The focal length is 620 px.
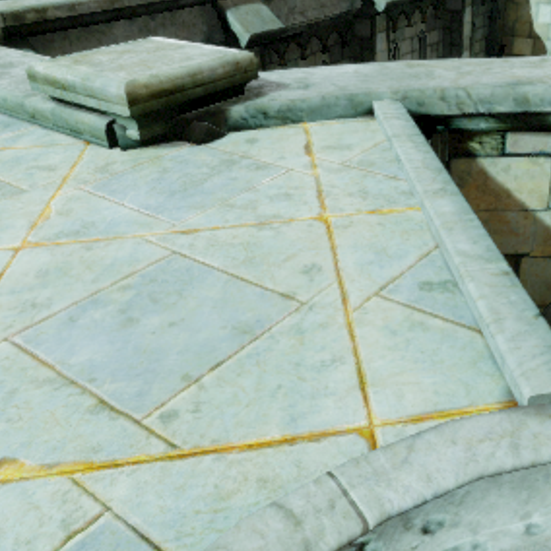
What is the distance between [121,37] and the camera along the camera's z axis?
26.0 ft

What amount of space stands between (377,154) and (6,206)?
5.83 feet

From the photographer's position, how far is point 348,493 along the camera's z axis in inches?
54.5

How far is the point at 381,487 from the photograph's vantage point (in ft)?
4.53

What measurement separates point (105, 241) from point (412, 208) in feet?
4.20

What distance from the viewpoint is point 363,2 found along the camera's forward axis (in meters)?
10.7

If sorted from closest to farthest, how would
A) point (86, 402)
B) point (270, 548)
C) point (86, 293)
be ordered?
point (270, 548), point (86, 402), point (86, 293)

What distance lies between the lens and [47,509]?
5.12 ft

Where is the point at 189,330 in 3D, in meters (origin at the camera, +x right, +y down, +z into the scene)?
(-0.26, 0.17, 2.08)

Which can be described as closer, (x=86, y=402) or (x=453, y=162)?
(x=86, y=402)

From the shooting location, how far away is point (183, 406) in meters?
1.79

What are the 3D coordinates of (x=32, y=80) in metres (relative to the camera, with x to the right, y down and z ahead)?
(-1.38, -1.15, 3.89)

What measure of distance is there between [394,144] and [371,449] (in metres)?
1.92

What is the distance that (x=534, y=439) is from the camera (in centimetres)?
142

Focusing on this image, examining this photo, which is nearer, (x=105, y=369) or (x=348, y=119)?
(x=105, y=369)

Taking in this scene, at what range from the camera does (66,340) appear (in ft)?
6.96

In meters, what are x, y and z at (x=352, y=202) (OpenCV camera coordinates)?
(0.36, -0.33, 2.76)

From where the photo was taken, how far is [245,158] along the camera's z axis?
334 centimetres

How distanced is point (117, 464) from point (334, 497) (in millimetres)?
574

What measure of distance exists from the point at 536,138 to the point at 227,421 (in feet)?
10.3

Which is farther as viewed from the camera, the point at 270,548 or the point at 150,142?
the point at 150,142

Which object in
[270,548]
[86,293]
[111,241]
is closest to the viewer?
[270,548]

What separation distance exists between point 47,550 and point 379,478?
73cm
